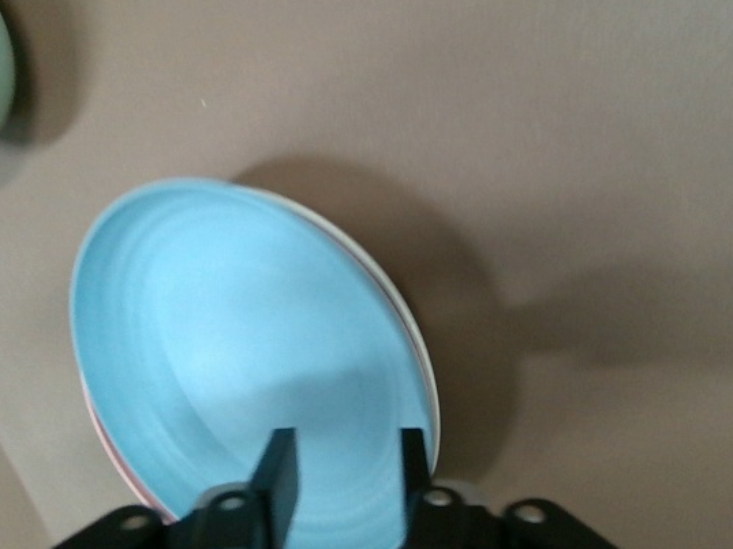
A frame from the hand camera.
Query: Find the distance between pixel (235, 220) and the beige plate near (426, 370). Measure in centimetres.
Result: About 9.8 centimetres
Query: Find the distance between pixel (684, 368) and pixel (513, 25). Measure in centimetres.
Result: About 13.8 centimetres
Query: Find the distance between pixel (25, 295) and pixel (355, 350). Measure in centimetres.
Result: About 27.1 centimetres
Query: Find the distance between pixel (702, 17) and pixel (47, 257). Measure in centimetres.
Result: About 36.4 centimetres
Query: Which of the two, pixel (513, 25) or pixel (355, 350), is further from the camera?
Result: Pixel (355, 350)
Query: What distance separates the beige plate near (426, 370) from the camera (centimetres)?
Result: About 19.2 centimetres
